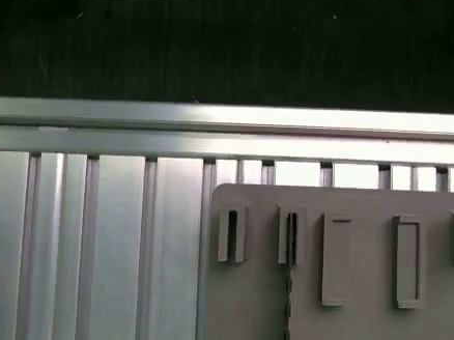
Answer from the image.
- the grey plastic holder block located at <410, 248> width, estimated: 1.9 centimetres
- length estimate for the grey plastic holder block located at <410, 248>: 5.8 centimetres
